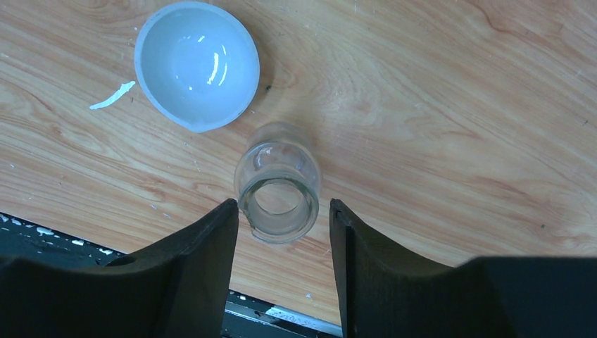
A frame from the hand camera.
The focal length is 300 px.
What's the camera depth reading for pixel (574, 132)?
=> 20.8 cm.
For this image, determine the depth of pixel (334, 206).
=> 13.0 cm.
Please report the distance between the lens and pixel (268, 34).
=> 17.8 cm.
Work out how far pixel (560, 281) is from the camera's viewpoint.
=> 3.2 cm.
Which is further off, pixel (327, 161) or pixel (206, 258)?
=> Pixel (327, 161).
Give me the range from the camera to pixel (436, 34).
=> 18.2 cm.
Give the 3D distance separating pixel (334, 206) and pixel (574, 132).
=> 19.7 cm.
